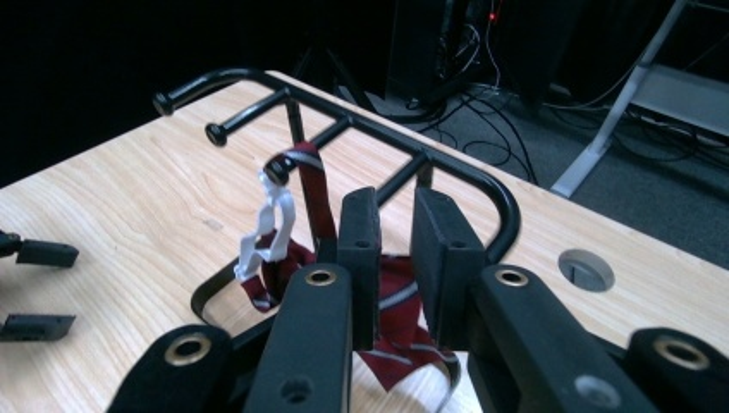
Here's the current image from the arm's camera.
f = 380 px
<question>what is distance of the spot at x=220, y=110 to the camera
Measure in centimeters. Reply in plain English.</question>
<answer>The camera sees the spot at x=220, y=110 at a depth of 54.1 centimeters.</answer>
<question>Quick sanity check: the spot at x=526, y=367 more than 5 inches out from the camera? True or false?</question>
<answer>False.</answer>
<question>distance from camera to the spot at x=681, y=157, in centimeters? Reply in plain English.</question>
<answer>Relative to the camera, the spot at x=681, y=157 sits at a depth of 158.0 centimeters.</answer>
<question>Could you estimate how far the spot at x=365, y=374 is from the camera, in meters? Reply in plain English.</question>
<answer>Looking through the camera, the spot at x=365, y=374 is about 0.273 meters away.</answer>
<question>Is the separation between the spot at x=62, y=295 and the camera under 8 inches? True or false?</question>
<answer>False.</answer>
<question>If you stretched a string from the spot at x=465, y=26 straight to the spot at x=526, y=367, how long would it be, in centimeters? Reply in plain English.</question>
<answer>The estimated distance from the spot at x=526, y=367 to the spot at x=465, y=26 is 195.6 centimeters.</answer>
